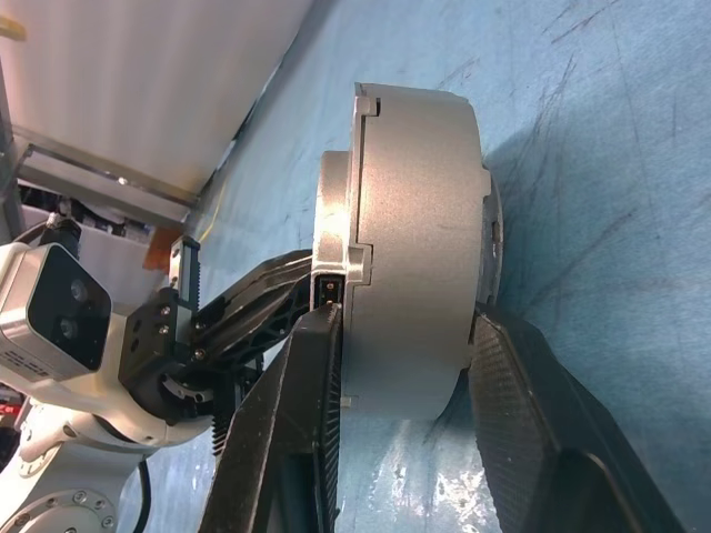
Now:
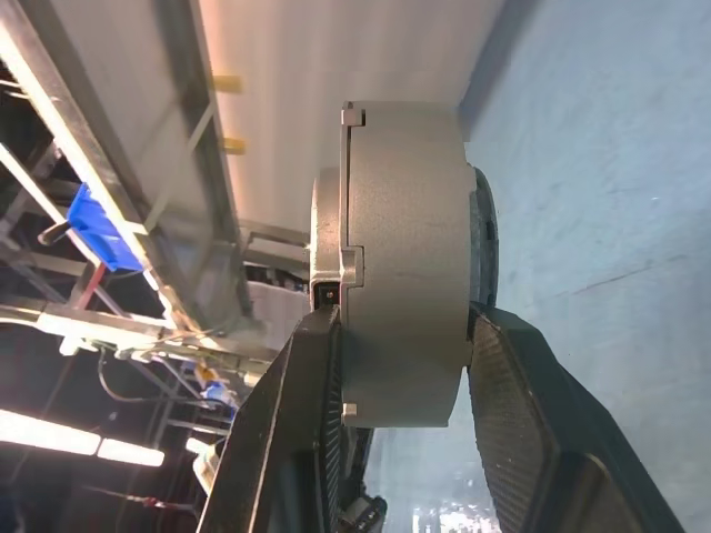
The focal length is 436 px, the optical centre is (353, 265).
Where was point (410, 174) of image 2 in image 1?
moved
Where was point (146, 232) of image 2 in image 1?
out of view
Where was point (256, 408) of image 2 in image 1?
on the gripper
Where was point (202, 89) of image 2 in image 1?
out of view
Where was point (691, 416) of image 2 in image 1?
hidden
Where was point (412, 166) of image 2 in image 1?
moved
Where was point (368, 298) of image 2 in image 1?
moved
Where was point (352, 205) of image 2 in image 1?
moved
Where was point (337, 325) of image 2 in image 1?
on the gripper
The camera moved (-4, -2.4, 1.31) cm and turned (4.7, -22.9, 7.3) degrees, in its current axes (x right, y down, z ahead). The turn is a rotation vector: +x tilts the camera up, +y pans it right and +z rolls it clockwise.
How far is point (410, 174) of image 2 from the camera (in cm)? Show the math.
In image 1: it moved, so can't triangulate
Depth ≈ 9.3 cm
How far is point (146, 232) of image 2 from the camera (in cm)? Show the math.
In image 1: out of view, so can't triangulate
Depth ≈ 55.9 cm
